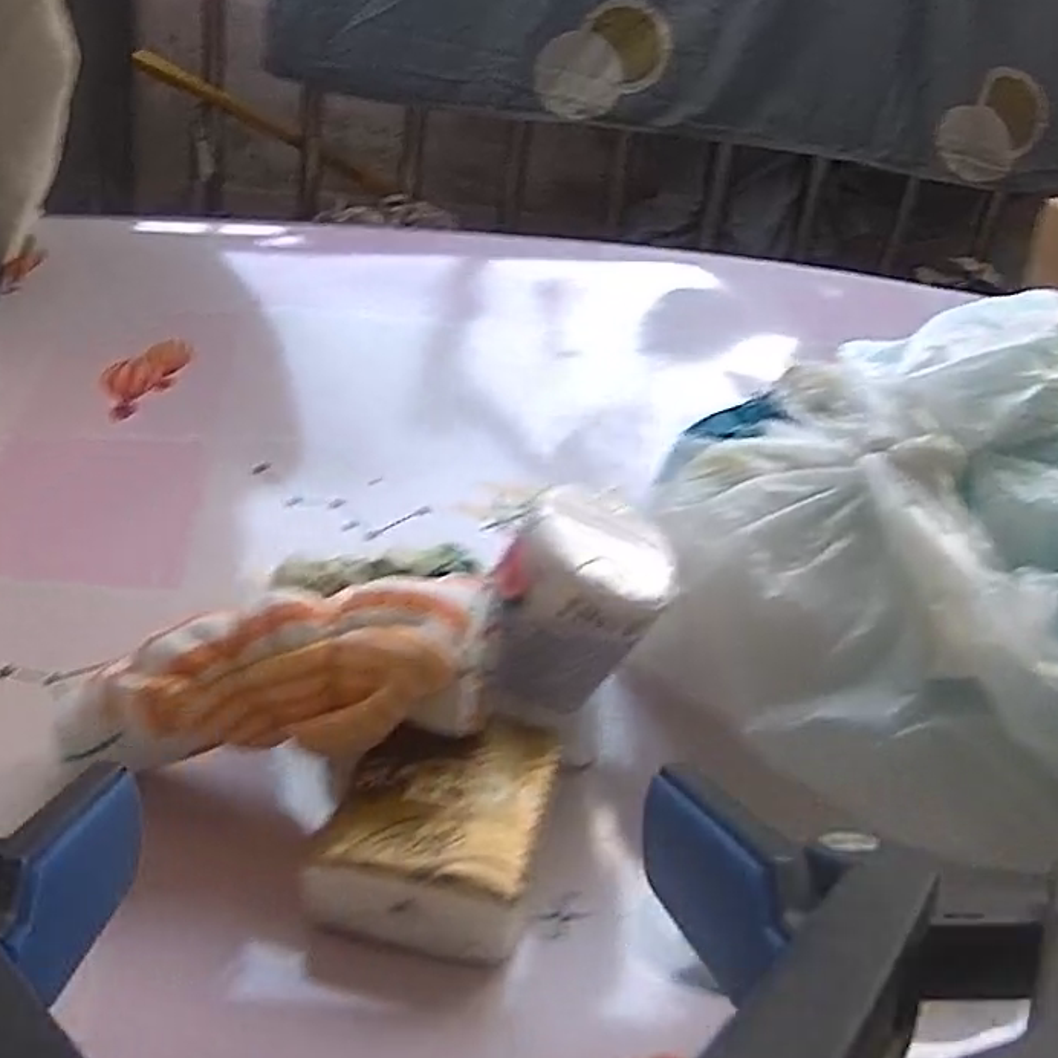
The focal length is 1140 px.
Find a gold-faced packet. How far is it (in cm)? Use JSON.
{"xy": [442, 827], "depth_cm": 28.7}
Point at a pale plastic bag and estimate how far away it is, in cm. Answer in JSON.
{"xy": [931, 546], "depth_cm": 31.6}
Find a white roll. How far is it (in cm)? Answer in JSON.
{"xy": [571, 600], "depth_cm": 32.2}
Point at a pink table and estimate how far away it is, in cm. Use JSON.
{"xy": [136, 529], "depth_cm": 44.2}
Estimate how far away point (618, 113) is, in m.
1.517
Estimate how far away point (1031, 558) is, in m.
0.319
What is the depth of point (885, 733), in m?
0.306
